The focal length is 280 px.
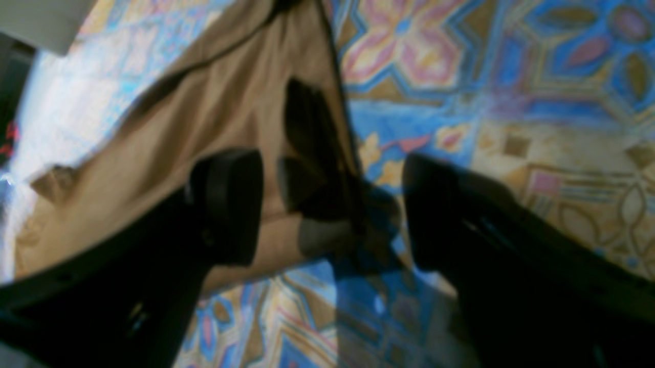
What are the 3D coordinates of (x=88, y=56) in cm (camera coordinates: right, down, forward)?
(-38.0, -20.3, 44.0)

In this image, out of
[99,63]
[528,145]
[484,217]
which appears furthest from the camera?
[99,63]

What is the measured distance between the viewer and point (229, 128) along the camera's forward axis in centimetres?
15.8

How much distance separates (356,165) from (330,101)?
36 millimetres

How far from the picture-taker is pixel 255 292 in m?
0.155

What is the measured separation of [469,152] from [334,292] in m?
0.083

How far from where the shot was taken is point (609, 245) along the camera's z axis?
8.2cm

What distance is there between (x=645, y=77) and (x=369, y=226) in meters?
0.103

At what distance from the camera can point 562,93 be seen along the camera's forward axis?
0.313 feet

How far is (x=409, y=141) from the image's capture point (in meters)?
0.122

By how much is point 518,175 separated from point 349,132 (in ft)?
0.242

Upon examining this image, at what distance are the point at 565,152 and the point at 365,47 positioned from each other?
0.100 metres

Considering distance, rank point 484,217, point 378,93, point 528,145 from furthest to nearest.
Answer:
point 378,93
point 528,145
point 484,217

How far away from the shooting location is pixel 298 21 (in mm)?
170

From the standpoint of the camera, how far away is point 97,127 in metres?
0.351

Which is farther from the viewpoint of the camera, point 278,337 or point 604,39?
point 278,337

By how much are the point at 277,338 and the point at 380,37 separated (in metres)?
0.160

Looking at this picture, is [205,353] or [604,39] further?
[205,353]

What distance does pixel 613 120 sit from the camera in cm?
8.7

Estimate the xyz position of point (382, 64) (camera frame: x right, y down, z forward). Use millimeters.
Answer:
(27, -59, 137)

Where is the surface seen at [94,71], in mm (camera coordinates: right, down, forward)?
(-342, -166, 407)

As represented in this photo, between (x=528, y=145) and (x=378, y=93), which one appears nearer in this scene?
(x=528, y=145)

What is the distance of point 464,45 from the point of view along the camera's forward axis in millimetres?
117
